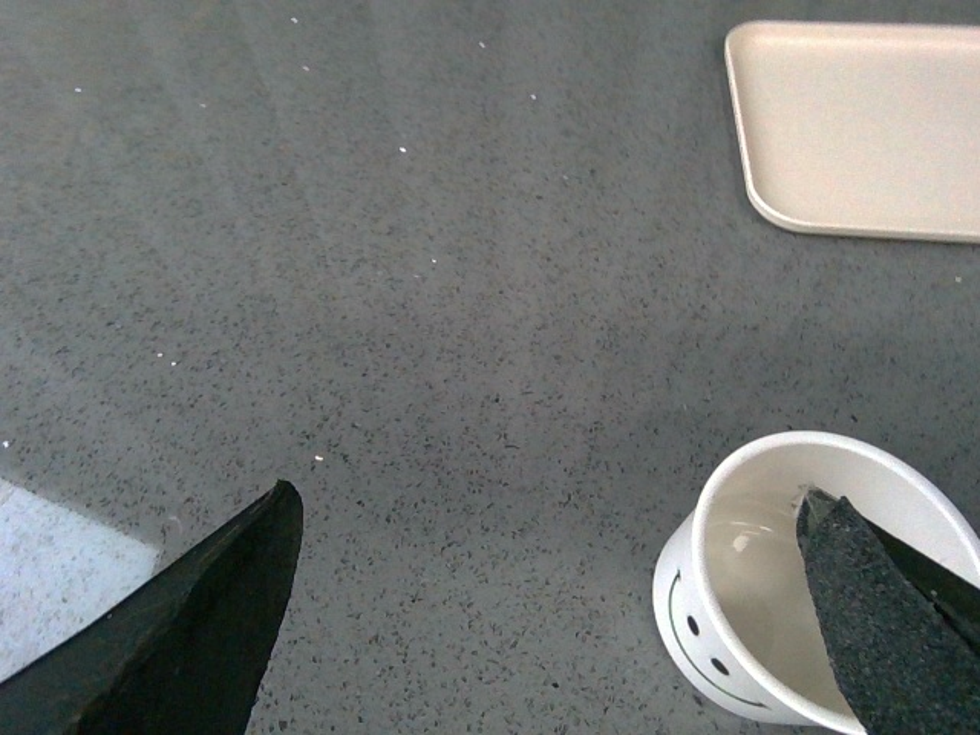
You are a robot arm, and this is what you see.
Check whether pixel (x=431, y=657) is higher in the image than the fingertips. No.
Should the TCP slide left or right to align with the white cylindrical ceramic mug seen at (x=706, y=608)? Right.
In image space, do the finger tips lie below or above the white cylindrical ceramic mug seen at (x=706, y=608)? Above.
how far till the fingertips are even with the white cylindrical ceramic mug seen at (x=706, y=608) 0.046 meters.
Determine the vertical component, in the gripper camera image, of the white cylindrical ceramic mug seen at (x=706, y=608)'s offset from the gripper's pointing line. Down 0.083 meters.
